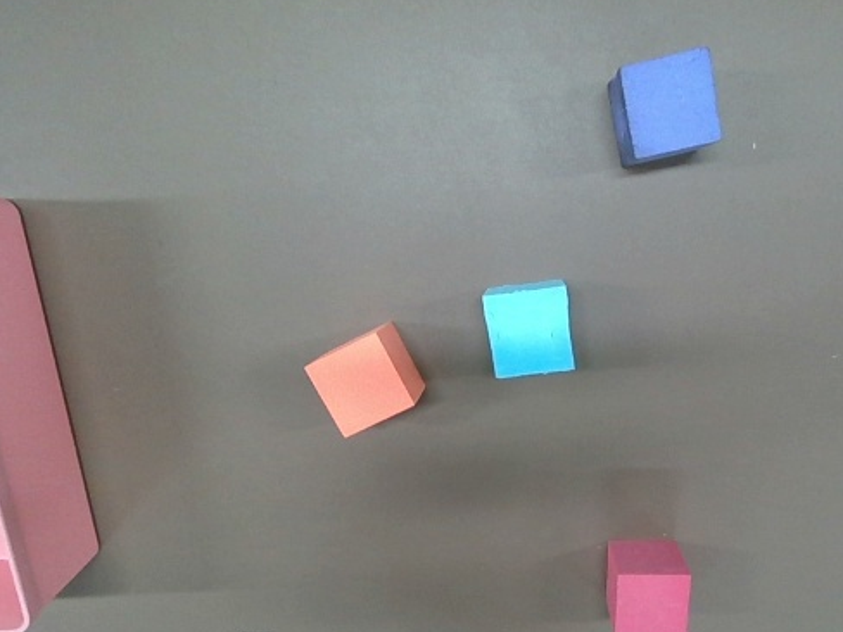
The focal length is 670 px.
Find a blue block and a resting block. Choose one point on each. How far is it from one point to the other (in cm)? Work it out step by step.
Blue block: pixel (524, 315), depth ≈ 47.1 cm
Resting block: pixel (662, 97), depth ≈ 43.6 cm
Difference in the image plane ≈ 16.5 cm
Depth difference = 47.1 - 43.6 = 3.5 cm
Total distance = sqrt(difference in the image plane^2 + depth difference^2) = sqrt(16.5^2 + 3.5^2) = 16.9 cm
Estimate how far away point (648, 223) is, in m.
0.514
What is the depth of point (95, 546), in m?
0.579
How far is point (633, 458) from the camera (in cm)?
56.4
